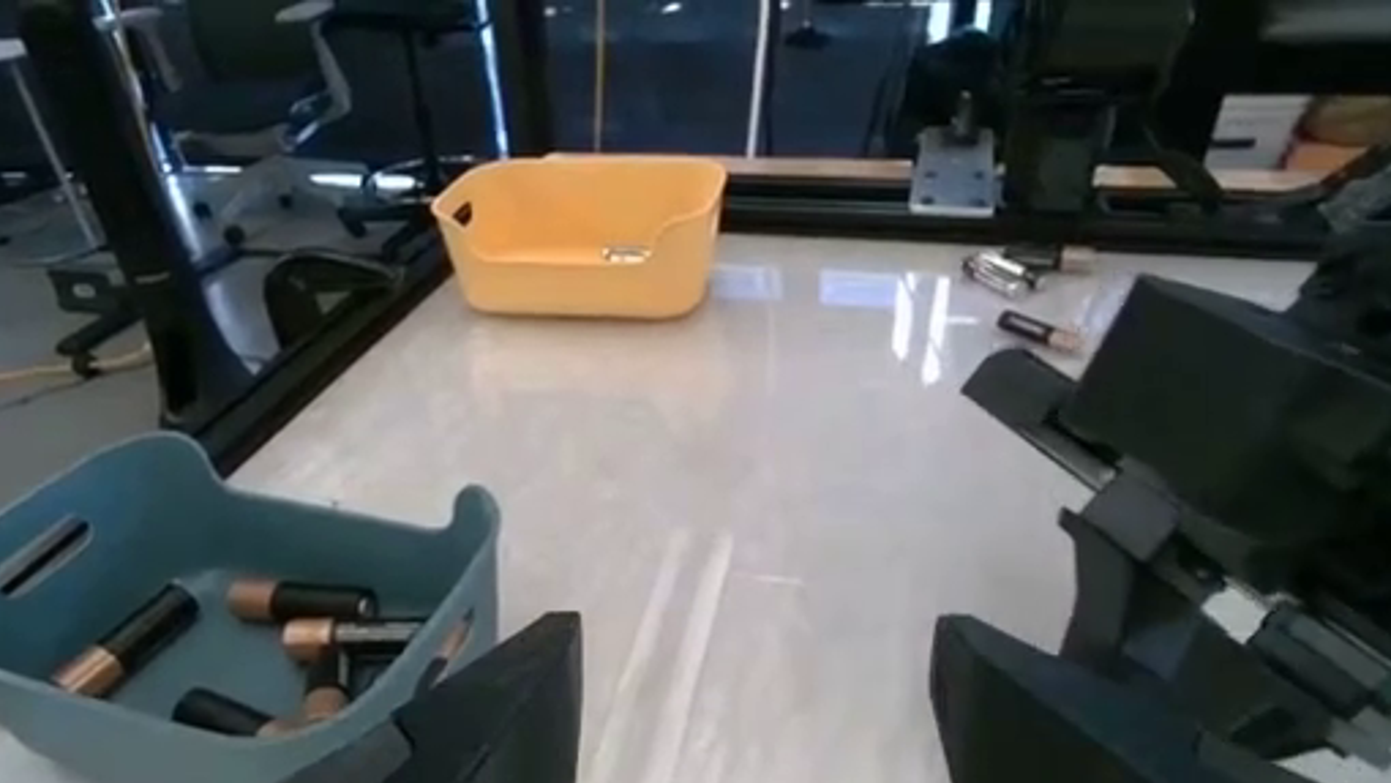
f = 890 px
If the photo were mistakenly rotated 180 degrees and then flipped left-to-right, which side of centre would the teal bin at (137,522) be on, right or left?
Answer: Left.
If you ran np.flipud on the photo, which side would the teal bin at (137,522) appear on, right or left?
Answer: Left.
